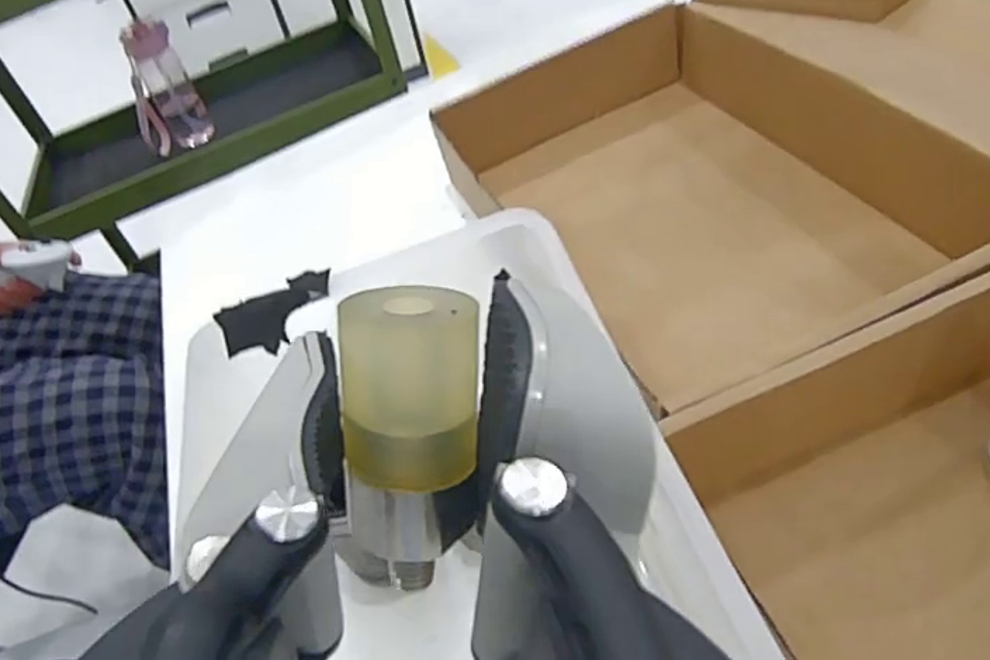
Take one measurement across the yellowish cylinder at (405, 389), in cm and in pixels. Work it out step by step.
Actual size ≈ 2.2 cm
Opposite edges: (341, 389), (477, 389)
Size in the image = 477 - 341 = 136 px
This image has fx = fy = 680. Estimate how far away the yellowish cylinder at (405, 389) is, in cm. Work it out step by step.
Distance = focal length × actual size / size in the image = 680 × 2.2 / 136 = 11.0 cm
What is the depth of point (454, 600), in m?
0.321
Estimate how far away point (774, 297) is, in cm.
37.3
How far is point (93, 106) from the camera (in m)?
2.761
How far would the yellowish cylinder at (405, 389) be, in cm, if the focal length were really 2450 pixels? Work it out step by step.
Distance = focal length × actual size / size in the image = 2450 × 2.2 / 136 = 39.6 cm
